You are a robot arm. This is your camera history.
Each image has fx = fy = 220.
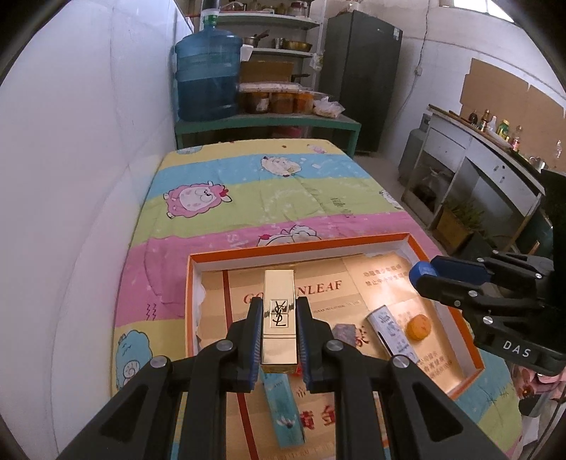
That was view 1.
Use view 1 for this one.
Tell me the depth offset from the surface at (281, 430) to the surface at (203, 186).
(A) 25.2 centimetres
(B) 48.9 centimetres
A

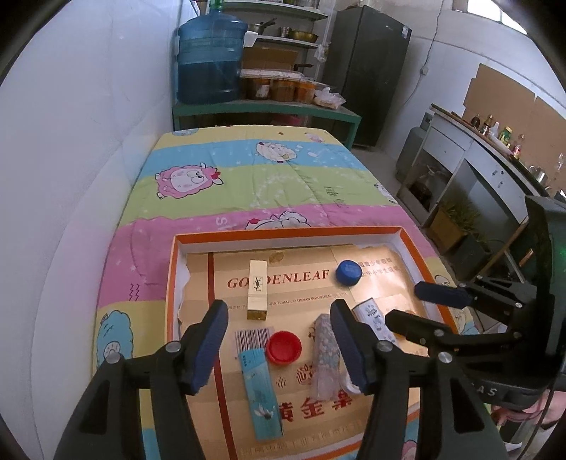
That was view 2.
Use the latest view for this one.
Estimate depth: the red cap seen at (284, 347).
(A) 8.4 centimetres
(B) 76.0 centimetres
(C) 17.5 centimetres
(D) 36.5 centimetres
C

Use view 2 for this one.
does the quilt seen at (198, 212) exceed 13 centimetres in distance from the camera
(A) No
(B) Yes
B

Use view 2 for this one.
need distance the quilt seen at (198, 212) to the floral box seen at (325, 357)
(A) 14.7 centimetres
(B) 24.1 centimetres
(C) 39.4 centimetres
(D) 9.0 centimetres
B

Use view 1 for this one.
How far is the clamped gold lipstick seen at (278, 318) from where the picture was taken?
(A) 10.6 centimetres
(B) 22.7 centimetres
A

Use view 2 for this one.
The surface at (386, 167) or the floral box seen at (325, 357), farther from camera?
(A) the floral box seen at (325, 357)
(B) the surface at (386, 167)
B

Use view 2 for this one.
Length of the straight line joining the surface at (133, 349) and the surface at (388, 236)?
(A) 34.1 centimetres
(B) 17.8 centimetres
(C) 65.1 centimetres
A

